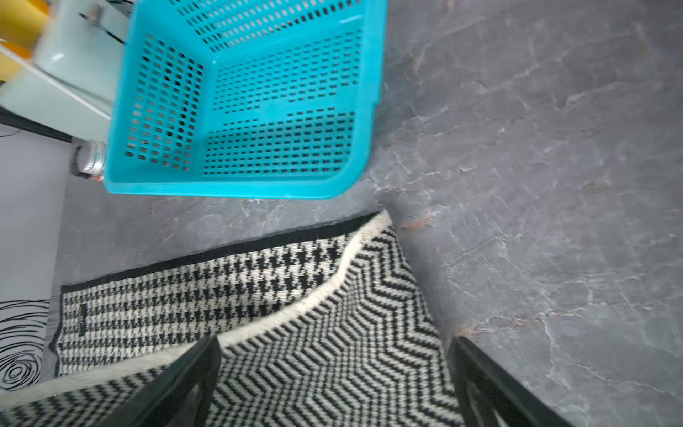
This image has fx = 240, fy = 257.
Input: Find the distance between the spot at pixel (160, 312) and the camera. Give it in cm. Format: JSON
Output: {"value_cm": 38.3}
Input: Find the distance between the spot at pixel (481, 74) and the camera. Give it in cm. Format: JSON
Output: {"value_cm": 23.2}
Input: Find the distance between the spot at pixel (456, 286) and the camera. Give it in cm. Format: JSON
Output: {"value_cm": 21.9}
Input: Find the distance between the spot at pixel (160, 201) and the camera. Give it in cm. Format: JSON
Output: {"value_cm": 42.3}
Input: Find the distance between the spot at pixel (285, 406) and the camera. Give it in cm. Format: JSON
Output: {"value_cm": 24.5}
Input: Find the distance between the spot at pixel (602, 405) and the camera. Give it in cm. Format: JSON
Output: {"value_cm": 17.2}
